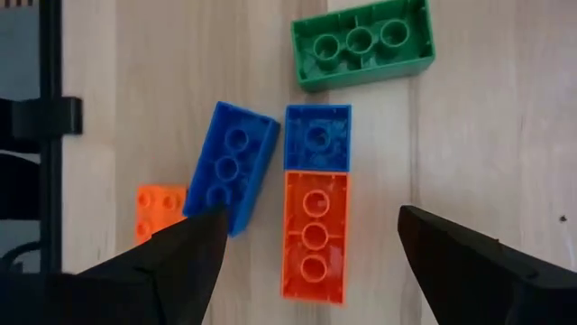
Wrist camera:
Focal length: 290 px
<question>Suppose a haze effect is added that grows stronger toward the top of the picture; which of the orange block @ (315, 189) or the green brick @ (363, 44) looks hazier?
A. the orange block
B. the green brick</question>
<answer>B.</answer>
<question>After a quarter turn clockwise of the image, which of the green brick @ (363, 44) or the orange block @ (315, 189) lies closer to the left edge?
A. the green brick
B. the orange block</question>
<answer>B.</answer>
